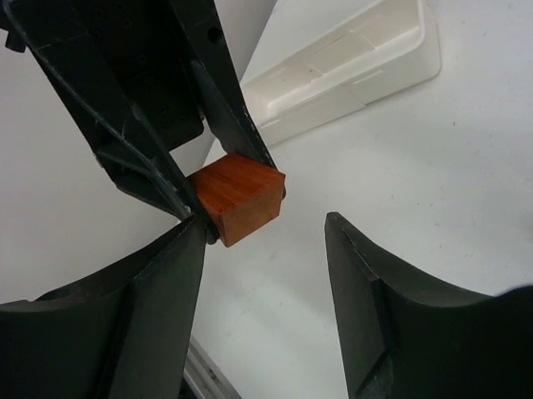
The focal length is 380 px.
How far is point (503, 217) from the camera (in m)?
0.302
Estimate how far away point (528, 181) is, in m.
0.298
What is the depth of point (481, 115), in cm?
34.8
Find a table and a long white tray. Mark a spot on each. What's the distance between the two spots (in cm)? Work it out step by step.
Table: at (467, 151), depth ≈ 34.4 cm
Long white tray: at (391, 37), depth ≈ 44.8 cm
Gap in the image plane ≈ 14.8 cm
Depth gap = 44.8 − 34.4 = 10.4 cm
Straight-line distance = √(gap in the image plane² + depth gap²) = √(14.8² + 10.4²) = 18.1 cm
